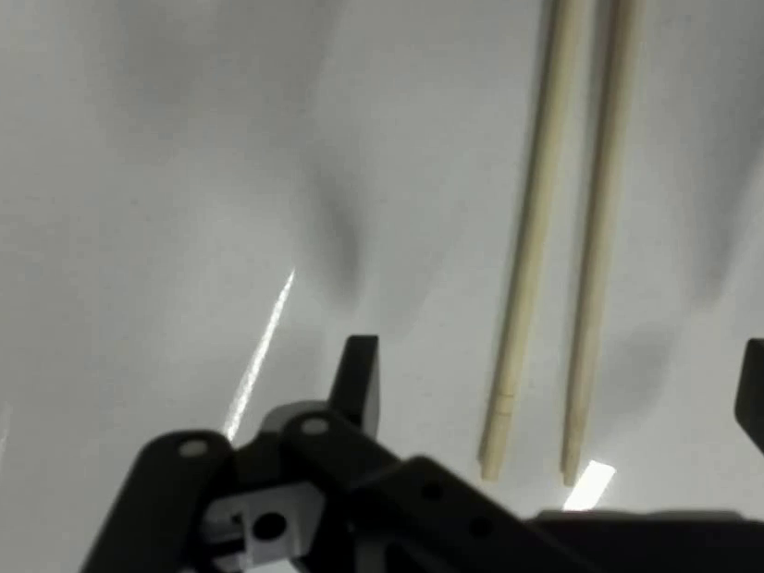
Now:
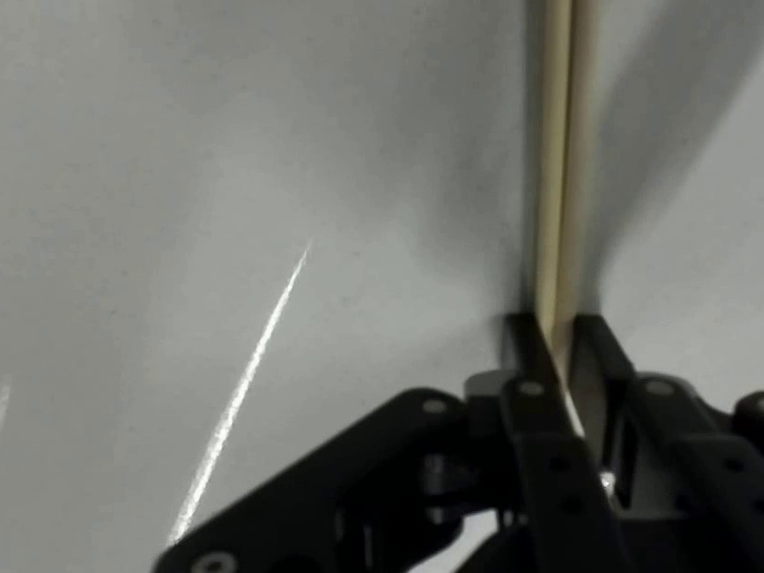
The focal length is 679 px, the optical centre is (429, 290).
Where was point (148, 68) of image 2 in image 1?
[68, 120]
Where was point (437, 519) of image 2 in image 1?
on the gripper
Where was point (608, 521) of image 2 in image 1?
on the gripper
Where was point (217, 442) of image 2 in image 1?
hidden
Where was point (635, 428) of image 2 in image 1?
on the gripper
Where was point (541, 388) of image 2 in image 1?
on the gripper
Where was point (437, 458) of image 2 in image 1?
on the gripper
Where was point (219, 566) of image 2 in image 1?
on the gripper
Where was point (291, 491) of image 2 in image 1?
on the gripper
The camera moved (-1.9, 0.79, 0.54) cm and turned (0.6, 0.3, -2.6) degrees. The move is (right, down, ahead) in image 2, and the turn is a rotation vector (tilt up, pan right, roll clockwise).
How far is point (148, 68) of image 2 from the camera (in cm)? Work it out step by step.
Same point in image 1: (68, 120)
Lens distortion: small
Without the rotation = (68, 120) rotated by (-0.6, -0.3, 2.6) degrees = (72, 111)
Disparity in x = 72 − 148 = -76 px
Pixels from centre = 72 − 429 = -357 px
Depth = (focal length × move right − pixels from centre × move ahead) / disparity = (679 × (-1.9) − (-357) × 0.54) / (-76) = (-1290.1 − (-192.78)) / (-76) = -1097.32 / (-76) = 14.4 cm
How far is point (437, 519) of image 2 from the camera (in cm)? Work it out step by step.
Same point in image 1: it moves with the camera, so can't triangulate
Depth by eye ≈ 12.3 cm
